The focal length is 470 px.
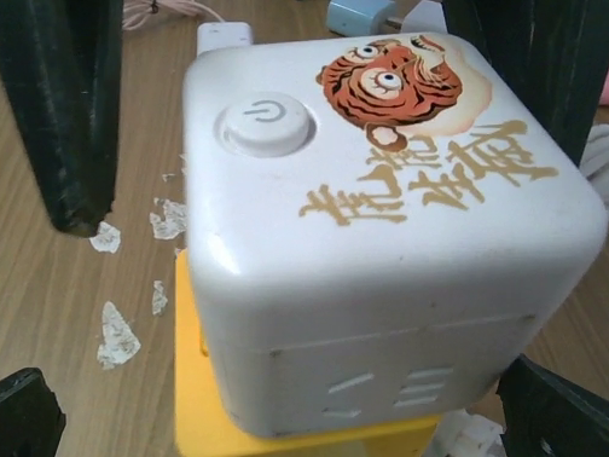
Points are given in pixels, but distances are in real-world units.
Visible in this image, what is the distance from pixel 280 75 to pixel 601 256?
0.800 ft

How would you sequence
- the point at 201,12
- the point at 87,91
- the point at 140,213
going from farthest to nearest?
the point at 201,12, the point at 140,213, the point at 87,91

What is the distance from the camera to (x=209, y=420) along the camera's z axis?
3.84 inches

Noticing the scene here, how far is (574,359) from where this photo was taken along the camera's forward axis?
217 mm

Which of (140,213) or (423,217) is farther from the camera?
(140,213)

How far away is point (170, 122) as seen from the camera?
312mm

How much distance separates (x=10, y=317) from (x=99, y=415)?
68 millimetres

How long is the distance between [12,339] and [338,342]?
0.194m

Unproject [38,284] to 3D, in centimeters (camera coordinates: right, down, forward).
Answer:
(-13.0, 2.7, 22.1)

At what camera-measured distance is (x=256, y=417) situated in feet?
0.279

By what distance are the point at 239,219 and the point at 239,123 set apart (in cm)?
1.6

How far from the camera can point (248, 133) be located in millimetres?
67

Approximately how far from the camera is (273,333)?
62mm

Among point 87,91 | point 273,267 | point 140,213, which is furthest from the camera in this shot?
point 140,213

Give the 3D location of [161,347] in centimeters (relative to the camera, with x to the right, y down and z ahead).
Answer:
(-6.4, 5.3, 20.6)

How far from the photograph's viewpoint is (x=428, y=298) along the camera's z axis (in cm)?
6.2

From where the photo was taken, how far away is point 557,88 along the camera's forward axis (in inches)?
3.20

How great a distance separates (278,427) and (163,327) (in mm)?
138

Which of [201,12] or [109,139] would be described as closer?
[109,139]

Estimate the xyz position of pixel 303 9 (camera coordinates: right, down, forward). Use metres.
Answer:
(-0.001, -0.202, 0.435)

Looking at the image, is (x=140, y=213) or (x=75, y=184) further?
(x=140, y=213)

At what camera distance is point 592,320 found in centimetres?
23.2
